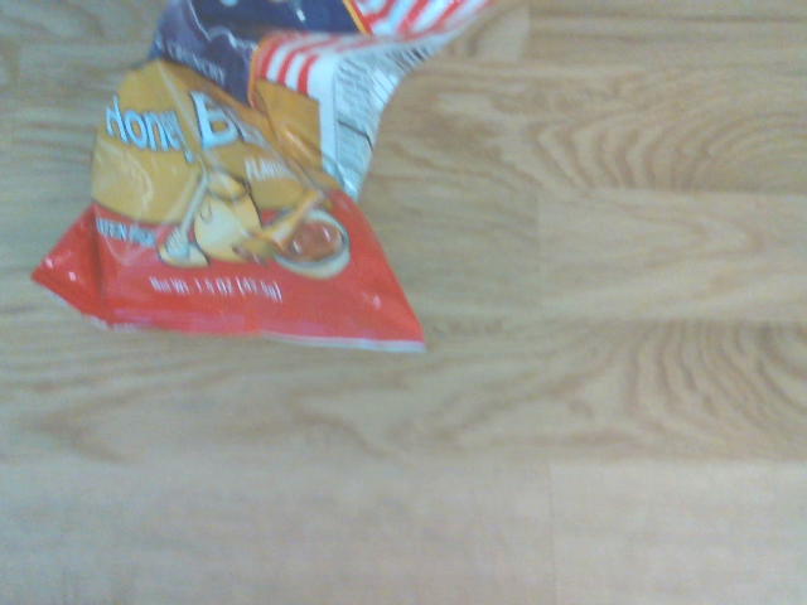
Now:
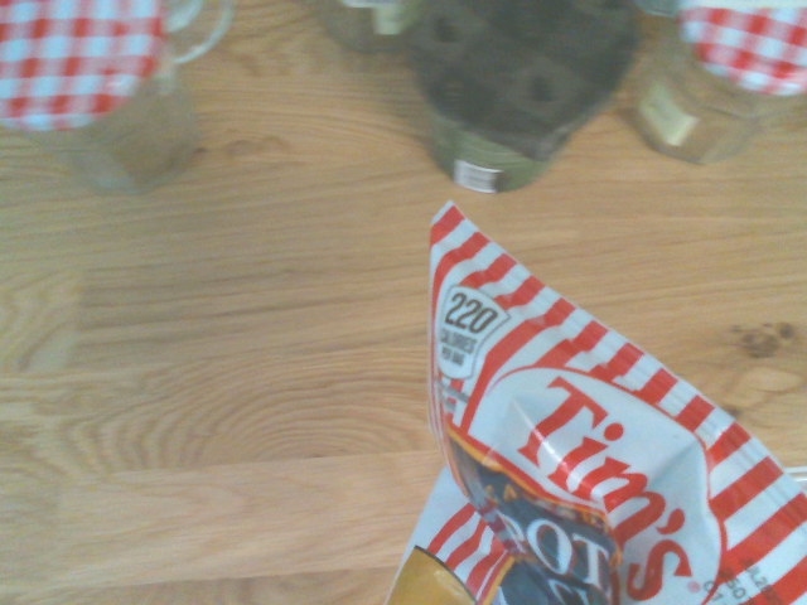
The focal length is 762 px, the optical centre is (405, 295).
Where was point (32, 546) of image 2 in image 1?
[507, 263]
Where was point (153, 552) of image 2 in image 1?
[650, 278]
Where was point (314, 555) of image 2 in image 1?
out of view
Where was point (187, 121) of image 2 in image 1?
out of view
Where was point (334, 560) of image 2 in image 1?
out of view
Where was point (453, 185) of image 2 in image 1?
out of view
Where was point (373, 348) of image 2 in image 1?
out of view
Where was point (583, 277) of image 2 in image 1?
out of view
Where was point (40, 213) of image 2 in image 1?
out of view
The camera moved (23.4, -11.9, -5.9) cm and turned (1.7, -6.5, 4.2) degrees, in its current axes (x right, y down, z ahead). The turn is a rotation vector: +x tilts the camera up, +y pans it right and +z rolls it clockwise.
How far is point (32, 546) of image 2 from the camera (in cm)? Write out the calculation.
In image 1: (507, 263)
Lens distortion: small
Corrected for the turn = (507, 263) rotated by (-1.7, 6.5, -4.2) degrees = (595, 274)
Parallax in x = 595 - 32 = 563 px
Pixels from centre = 595 - 405 = 190 px
Depth = (focal length * move right - pixels from centre * move ahead) / parallax = (762 * 23.4 - 190 * (-5.9)) / 563 = (17830.8 - (-1121)) / 563 = 18951.8 / 563 = 33.7 cm
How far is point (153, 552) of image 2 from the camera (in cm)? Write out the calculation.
In image 1: (650, 278)
Lens distortion: small
Corrected for the turn = (650, 278) rotated by (-1.7, 6.5, -4.2) degrees = (748, 278)
Parallax in x = 748 - 153 = 595 px
Pixels from centre = 748 - 405 = 343 px
Depth = (focal length * move right - pixels from centre * move ahead) / parallax = (762 * 23.4 - 343 * (-5.9)) / 595 = (17830.8 - (-2023.7)) / 595 = 19854.5 / 595 = 33.4 cm
